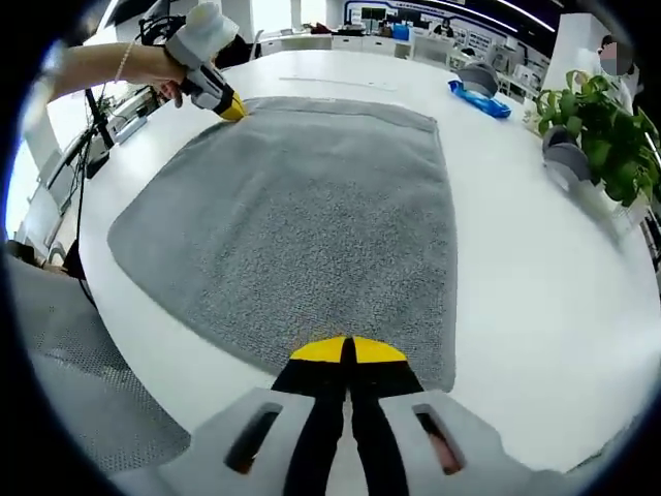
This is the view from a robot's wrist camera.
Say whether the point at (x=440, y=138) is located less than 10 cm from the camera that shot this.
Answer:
nope
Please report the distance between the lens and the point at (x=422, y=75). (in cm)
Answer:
about 49.8 cm
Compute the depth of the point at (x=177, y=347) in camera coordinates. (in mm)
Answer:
about 107 mm
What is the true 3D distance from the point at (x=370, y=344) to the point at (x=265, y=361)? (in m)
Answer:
about 0.065 m
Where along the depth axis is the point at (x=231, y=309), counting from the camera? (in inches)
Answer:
about 5.0 in
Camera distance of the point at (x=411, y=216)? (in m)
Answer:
about 0.171 m
